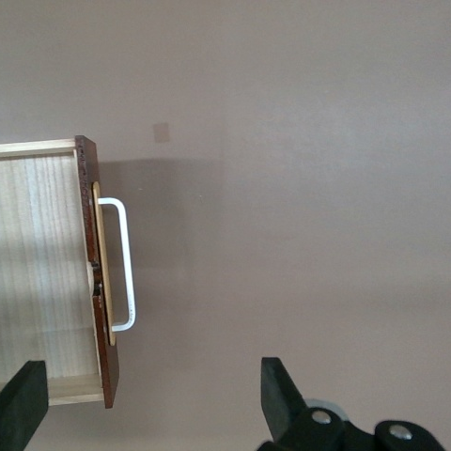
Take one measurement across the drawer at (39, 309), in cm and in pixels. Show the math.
True size ≈ 32.2 cm
Endpoints: (19, 143), (51, 404)
Size in the image = √((51 - 19)² + (404 - 143)²) = 263 px
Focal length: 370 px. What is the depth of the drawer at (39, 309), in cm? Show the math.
Distance from the camera = focal length · true size / size in the image = 370 · 32.2 / 263 = 45.3 cm
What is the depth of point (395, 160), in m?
0.560
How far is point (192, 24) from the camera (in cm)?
54.4
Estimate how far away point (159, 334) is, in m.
0.611
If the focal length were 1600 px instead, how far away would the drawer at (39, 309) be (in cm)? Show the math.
Distance from the camera = focal length · true size / size in the image = 1600 · 32.2 / 263 = 195.9 cm
